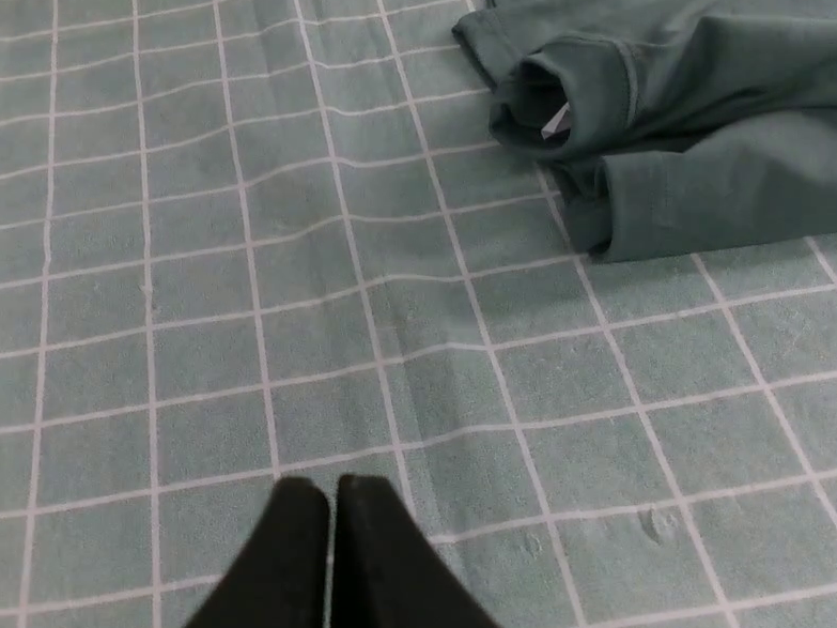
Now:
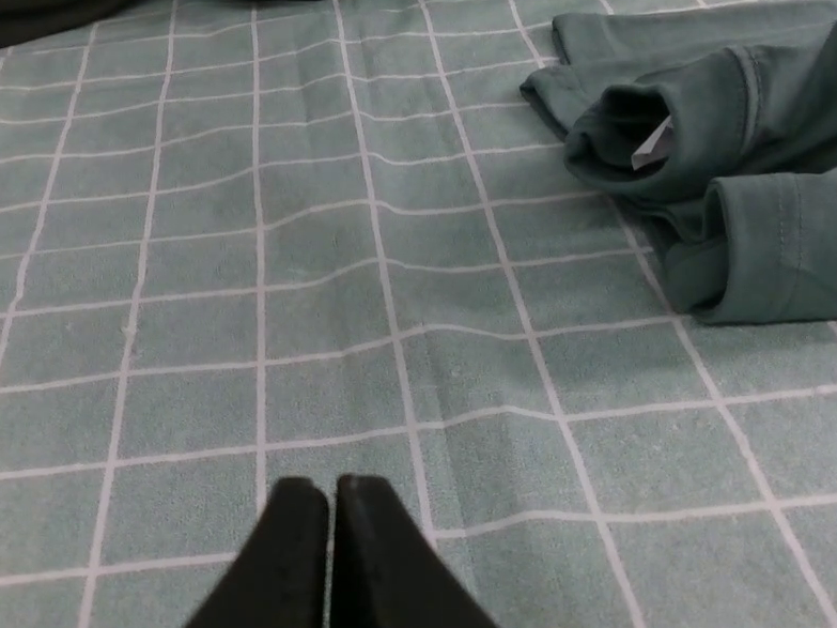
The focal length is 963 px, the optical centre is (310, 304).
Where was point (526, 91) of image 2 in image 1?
[457, 34]
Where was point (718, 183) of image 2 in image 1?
[605, 161]
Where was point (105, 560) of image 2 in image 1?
[162, 481]
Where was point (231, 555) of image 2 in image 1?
[254, 472]
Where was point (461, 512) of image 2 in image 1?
[419, 429]
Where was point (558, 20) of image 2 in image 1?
out of view
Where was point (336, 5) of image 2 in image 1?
out of view
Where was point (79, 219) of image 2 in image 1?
[85, 182]
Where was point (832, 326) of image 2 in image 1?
[693, 258]
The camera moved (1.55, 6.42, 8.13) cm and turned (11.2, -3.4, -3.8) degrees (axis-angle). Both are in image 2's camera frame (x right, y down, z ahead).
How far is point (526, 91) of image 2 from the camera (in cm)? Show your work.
Same point in image 1: (457, 34)
Lens distortion: small
With the camera's turn undone = (457, 34) rotated by (-11.2, 3.4, 3.8) degrees = (521, 239)
Disparity in y = 239 - 91 = 148 px
Pixels from centre = 239 - 304 = -65 px
Depth = (focal length * move down - pixels from centre * move ahead) / disparity = (963 * 6.42 - (-65) * 8.13) / 148 = (6182.46 - (-528.45)) / 148 = 6710.91 / 148 = 45.3 cm
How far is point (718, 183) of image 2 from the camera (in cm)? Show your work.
Same point in image 1: (605, 161)
Lens distortion: small
With the camera's turn undone = (605, 161) rotated by (-11.2, 3.4, 3.8) degrees = (669, 371)
Disparity in y = 371 - 183 = 188 px
Pixels from centre = 371 - 304 = 67 px
Depth = (focal length * move down - pixels from centre * move ahead) / disparity = (963 * 6.42 - 67 * 8.13) / 188 = (6182.46 - 544.71) / 188 = 5637.75 / 188 = 30.0 cm
